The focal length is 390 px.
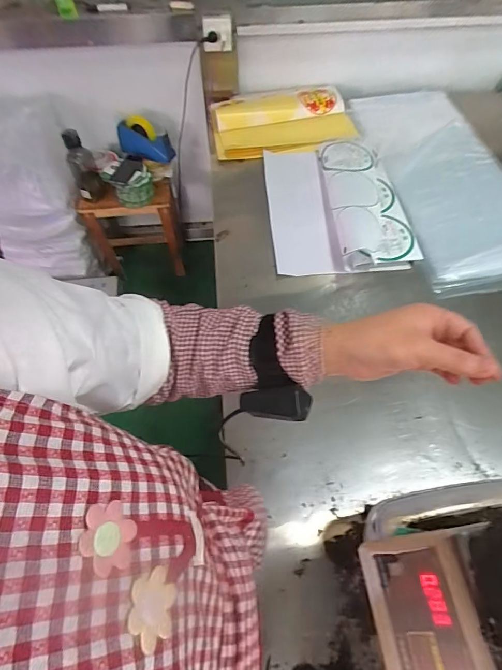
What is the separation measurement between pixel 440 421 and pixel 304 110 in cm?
112.2

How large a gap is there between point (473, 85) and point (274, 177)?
100.7cm

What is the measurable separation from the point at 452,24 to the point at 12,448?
1810 mm

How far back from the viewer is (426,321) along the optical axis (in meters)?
0.354

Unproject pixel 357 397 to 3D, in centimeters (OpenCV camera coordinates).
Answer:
(22.7, 13.4, 82.6)

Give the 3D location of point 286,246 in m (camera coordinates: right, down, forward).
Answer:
(0.108, -0.271, 1.180)

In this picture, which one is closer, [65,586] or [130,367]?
[65,586]

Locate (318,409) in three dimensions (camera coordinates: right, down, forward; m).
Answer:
(0.141, 0.157, 0.811)

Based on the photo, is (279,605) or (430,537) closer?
(430,537)

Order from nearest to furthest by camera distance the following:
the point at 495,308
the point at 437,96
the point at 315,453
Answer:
1. the point at 315,453
2. the point at 495,308
3. the point at 437,96

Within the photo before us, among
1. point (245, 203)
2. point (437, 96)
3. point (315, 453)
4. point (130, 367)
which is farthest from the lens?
point (437, 96)

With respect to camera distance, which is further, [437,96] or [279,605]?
[437,96]

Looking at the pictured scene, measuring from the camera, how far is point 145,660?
0.711 ft

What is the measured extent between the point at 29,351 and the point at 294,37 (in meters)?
1.487

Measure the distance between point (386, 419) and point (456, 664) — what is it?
430mm

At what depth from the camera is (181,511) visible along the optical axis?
0.291m

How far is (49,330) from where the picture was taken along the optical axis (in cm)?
24.4

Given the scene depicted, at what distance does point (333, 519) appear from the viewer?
701mm

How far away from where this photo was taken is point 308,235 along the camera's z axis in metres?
1.121

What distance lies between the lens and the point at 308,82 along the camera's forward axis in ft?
4.750

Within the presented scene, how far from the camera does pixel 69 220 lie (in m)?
1.528

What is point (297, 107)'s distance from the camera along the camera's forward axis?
1.336m

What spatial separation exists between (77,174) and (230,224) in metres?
0.621
